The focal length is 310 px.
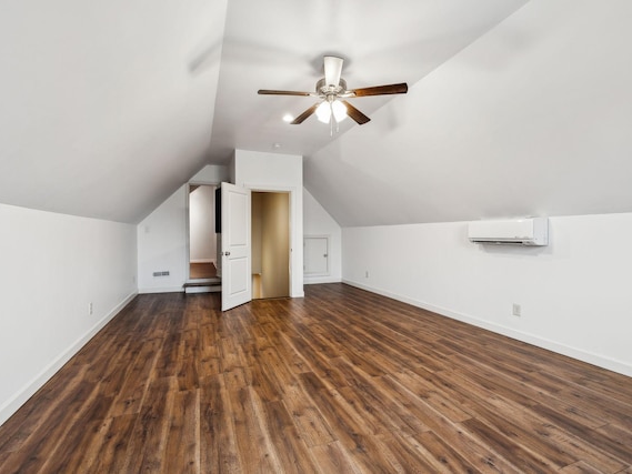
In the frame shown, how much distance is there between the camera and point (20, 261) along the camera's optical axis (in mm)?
2102

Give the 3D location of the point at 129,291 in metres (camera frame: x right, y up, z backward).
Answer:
(-3.15, -0.92, -5.27)

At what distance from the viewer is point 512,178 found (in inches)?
118

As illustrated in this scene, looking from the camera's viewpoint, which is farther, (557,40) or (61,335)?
(61,335)

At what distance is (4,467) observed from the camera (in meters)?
1.52

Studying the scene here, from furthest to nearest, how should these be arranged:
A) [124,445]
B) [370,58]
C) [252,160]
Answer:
[252,160] → [370,58] → [124,445]

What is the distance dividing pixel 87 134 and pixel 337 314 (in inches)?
137

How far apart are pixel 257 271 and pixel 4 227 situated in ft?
21.7

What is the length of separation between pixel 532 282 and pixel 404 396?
1980mm

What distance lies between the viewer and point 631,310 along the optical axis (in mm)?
2502

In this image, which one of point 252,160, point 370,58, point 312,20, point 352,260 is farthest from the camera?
point 352,260

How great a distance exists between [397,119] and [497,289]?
2.22 meters

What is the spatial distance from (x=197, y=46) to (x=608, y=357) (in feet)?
13.1

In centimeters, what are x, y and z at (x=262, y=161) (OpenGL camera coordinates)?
(-91, 129, -535)

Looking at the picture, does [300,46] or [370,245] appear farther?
[370,245]

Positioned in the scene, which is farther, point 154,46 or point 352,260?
point 352,260

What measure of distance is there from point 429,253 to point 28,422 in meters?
4.47

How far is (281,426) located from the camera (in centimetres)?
187

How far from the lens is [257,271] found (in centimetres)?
846

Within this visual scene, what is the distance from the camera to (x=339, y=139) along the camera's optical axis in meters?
4.61

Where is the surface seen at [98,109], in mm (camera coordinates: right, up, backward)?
(-1281, 752, -1836)

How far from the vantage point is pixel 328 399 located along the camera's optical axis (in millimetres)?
2187

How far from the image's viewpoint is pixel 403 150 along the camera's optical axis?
3734mm
